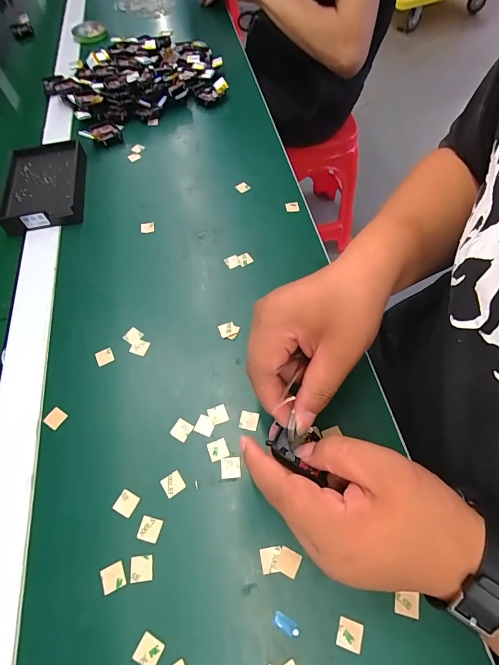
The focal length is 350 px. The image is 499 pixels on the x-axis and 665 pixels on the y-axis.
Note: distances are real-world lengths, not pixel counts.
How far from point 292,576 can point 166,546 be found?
0.303 feet

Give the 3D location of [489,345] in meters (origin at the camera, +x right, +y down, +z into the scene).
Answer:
(0.153, 0.008, 0.222)

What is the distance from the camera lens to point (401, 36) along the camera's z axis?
207.2 cm

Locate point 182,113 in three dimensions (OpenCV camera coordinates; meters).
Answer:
(-0.104, -0.341, 0.540)

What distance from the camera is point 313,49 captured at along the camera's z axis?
62.8cm

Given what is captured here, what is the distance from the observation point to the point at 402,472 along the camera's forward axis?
0.671ft

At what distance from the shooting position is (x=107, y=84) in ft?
1.695

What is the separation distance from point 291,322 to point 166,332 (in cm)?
16.3

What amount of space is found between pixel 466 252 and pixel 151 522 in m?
0.297

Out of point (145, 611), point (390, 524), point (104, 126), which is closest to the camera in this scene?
point (390, 524)

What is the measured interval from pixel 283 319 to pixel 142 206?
30.3 cm

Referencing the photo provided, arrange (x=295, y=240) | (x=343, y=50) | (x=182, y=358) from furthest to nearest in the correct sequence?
(x=343, y=50) > (x=295, y=240) > (x=182, y=358)

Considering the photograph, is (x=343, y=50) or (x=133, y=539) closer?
(x=133, y=539)

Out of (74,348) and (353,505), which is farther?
(74,348)

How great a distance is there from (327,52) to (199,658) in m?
0.818

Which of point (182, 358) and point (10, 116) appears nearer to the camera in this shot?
point (182, 358)

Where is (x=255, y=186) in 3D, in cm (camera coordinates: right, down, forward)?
(0.7, -18.8, 44.8)

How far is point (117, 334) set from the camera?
1.122 ft

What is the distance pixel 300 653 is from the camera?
0.223 metres

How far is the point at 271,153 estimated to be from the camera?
1.606ft

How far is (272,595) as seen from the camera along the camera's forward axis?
0.240 meters

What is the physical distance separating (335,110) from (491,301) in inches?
34.42

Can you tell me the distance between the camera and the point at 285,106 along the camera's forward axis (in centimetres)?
83.2
